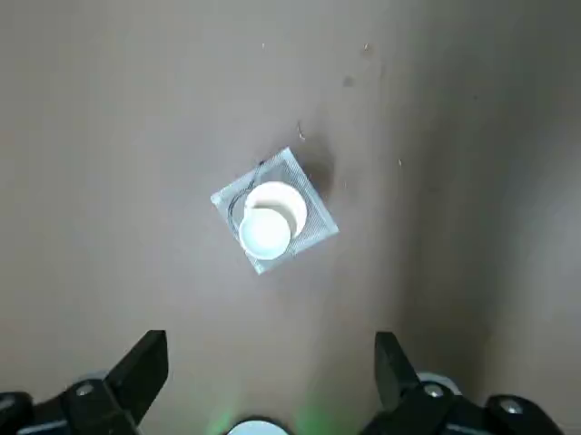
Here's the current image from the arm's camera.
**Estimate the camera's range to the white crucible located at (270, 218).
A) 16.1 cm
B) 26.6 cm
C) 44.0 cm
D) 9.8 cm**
C)

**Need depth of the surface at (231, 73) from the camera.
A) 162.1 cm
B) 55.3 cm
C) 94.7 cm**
B)

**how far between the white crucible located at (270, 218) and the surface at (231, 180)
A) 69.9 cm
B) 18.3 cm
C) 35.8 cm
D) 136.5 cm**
B)

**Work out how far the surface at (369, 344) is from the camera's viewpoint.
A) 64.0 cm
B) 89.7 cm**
A)

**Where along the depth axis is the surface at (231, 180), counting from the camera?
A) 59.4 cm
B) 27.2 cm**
A)

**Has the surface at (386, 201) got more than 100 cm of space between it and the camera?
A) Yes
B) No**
B)

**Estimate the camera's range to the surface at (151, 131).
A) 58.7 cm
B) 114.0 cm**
A)

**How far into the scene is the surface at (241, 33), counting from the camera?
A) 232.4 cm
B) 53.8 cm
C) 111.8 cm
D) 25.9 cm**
B)

